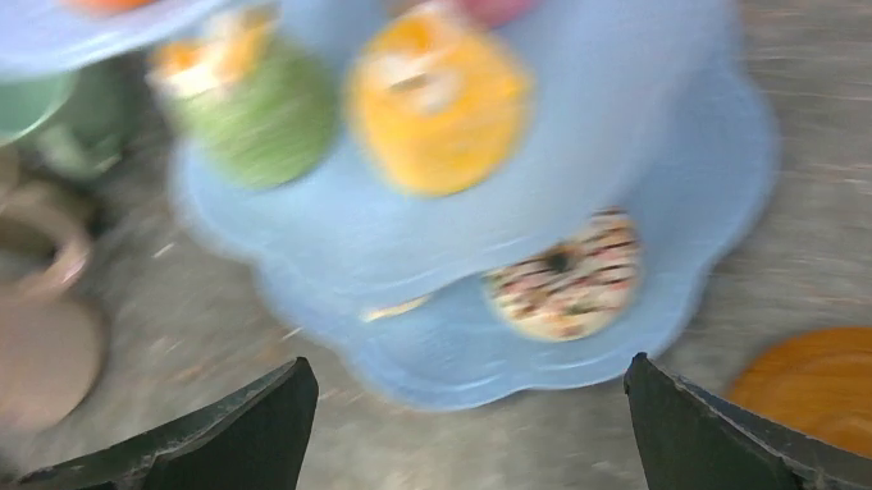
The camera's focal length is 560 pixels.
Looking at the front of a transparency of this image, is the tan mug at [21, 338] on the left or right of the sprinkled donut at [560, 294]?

left

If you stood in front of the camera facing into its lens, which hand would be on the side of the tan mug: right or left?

right

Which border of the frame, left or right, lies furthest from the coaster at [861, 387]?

left

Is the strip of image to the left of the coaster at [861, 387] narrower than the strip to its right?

no

